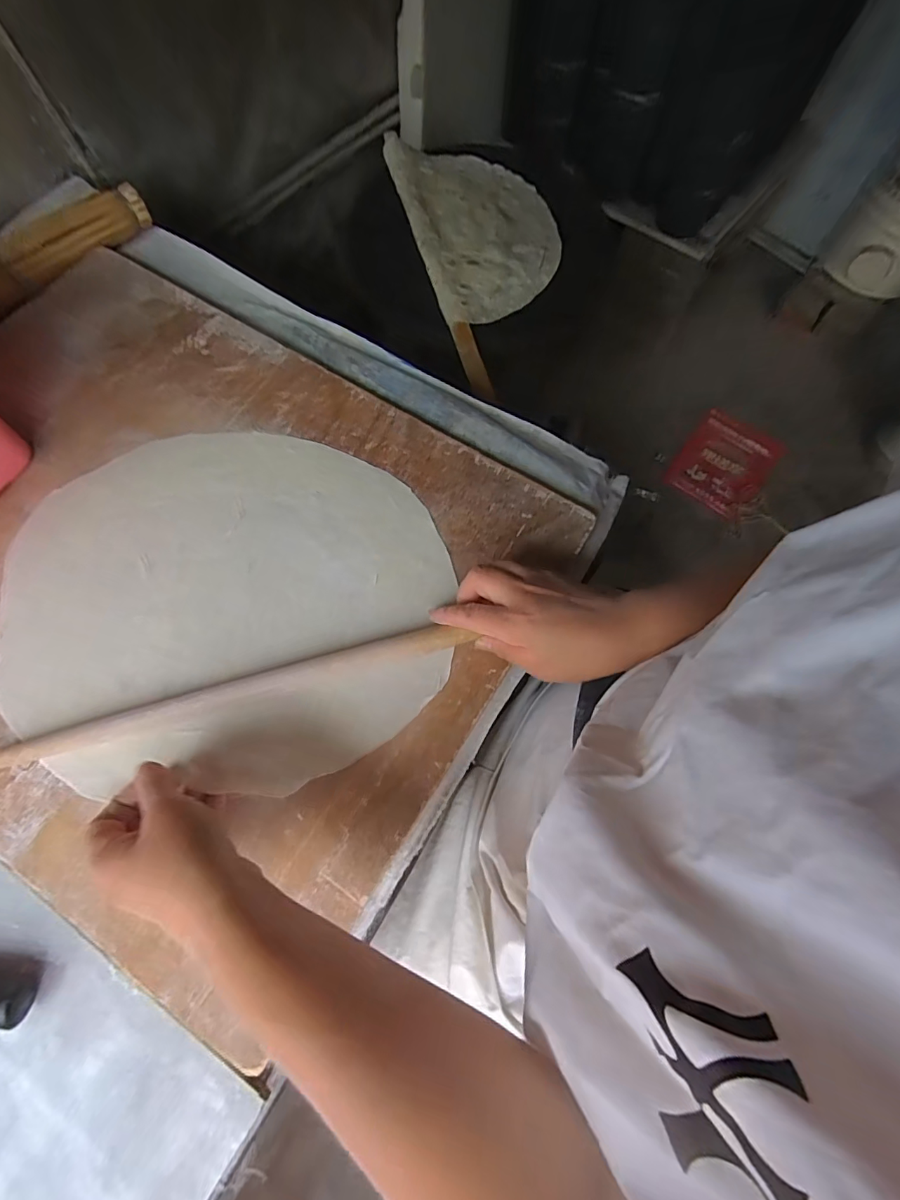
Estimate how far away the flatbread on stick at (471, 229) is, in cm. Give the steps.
Edge pixels: (395, 133), (466, 324)
Actual size ≈ 29.5 cm
Size in the image = √((466 - 395)² + (324 - 133)²) = 204 px
Focal length ≈ 480 px
Distance from the camera = focal length × actual size / size in the image = 480 × 29.5 / 204 = 69.4 cm
